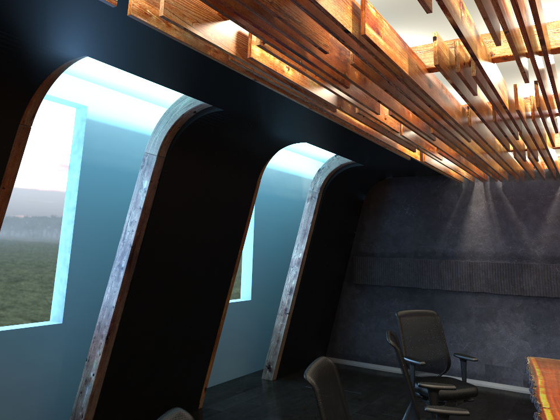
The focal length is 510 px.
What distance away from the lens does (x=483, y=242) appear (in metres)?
7.83

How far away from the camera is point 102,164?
5.58 meters

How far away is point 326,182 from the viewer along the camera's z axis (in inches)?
296

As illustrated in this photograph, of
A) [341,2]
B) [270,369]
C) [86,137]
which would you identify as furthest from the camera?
[270,369]

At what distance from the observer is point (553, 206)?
736 cm

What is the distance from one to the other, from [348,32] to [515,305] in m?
6.37

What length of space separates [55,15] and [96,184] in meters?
3.12

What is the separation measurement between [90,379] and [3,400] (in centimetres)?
75

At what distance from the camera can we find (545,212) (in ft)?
24.3

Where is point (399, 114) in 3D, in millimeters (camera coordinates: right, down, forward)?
(955, -756, 3969)

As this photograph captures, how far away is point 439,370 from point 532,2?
4490 millimetres

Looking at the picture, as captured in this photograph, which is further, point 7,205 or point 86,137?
point 86,137

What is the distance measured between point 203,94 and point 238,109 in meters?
0.50

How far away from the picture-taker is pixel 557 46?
2.98 meters

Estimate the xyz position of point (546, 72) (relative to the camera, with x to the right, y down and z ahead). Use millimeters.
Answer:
(2547, -1306, 4715)

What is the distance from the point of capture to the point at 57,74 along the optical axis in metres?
3.45

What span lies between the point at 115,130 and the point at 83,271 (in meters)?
1.57

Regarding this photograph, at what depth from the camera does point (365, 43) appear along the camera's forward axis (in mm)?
2606

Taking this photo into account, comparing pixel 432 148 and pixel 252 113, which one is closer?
pixel 252 113

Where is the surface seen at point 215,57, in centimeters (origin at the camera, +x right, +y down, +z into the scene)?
(-38, -88, 284)

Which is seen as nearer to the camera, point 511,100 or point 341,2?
point 341,2

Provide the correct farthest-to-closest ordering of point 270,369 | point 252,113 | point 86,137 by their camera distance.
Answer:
1. point 270,369
2. point 86,137
3. point 252,113

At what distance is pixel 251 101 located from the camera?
413cm
